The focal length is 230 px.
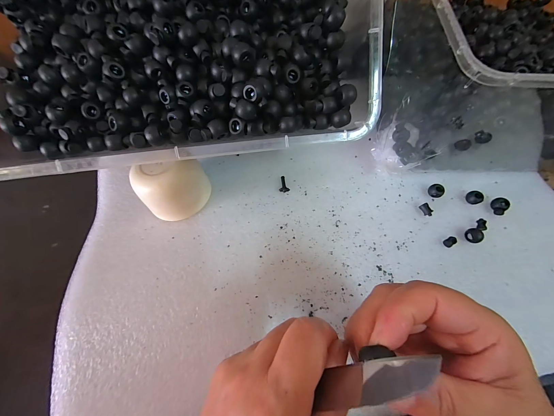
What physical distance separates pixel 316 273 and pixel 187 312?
0.404 ft

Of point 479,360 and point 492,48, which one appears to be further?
point 492,48

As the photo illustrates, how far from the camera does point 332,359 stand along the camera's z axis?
5.12 inches

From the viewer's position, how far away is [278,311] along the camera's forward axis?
0.709 ft

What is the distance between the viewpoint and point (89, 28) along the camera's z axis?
177mm

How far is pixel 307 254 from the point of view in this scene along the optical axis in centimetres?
23.8

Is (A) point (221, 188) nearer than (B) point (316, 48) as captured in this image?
No

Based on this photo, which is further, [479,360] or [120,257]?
[120,257]

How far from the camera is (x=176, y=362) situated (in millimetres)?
188

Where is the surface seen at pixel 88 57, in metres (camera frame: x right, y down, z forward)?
(-0.144, -0.115, 0.177)

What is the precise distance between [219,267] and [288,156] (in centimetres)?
15.0

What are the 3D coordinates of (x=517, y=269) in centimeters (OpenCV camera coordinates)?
(25.2, 6.5, 24.4)

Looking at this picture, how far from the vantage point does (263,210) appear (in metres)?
0.244

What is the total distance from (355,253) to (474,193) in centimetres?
15.4

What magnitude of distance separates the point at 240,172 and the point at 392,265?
19.3 centimetres

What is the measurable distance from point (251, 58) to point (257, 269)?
17.6 centimetres

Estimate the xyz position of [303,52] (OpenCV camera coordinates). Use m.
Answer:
(0.020, -0.120, 0.179)

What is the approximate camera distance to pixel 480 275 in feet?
0.790

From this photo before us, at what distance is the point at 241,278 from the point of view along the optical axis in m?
0.215

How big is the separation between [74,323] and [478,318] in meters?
0.273

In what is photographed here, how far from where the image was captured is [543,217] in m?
0.260

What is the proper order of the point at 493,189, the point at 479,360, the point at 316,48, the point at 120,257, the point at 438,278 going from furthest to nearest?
the point at 493,189, the point at 438,278, the point at 120,257, the point at 316,48, the point at 479,360

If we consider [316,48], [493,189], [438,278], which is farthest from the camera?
[493,189]
